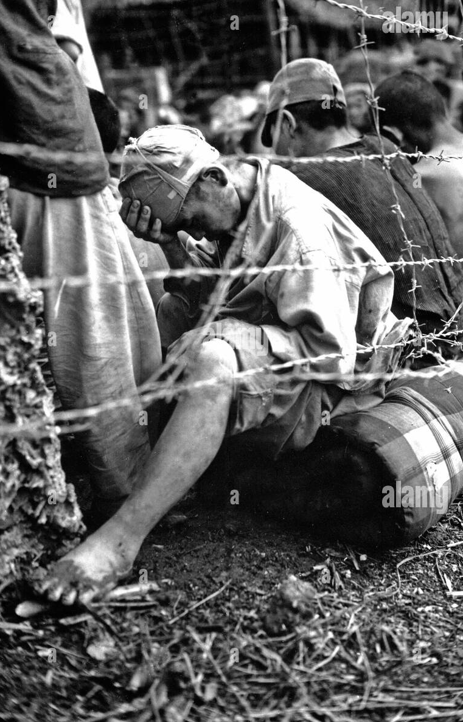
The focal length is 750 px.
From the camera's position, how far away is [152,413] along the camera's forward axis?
225 cm

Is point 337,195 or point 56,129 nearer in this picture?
point 56,129

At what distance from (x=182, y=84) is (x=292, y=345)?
4.37 metres

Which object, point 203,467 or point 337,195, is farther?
point 337,195

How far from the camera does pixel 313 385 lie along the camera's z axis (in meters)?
2.10

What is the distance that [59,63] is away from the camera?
1814 millimetres

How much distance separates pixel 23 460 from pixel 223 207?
86 cm

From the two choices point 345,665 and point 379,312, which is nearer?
point 345,665

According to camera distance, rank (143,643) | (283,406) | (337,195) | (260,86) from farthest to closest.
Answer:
1. (260,86)
2. (337,195)
3. (283,406)
4. (143,643)

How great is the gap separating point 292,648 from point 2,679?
25.2 inches

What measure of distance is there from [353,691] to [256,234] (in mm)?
1184

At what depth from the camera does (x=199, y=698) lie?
1571mm

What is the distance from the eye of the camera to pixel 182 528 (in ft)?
7.05

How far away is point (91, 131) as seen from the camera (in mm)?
1917

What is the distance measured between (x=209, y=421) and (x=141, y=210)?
590 mm

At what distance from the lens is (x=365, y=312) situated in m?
2.24

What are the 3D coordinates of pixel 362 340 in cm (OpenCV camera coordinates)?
(40, -6, 225)

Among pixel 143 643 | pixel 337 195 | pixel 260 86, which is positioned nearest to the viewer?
pixel 143 643

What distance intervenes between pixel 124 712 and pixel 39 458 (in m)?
0.60

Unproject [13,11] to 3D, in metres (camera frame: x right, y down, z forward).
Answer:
(-0.50, -0.80, 1.73)

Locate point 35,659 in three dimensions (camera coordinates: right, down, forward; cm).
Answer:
(-43, 65, 163)

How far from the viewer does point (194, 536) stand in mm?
2115

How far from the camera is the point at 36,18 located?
1771 millimetres
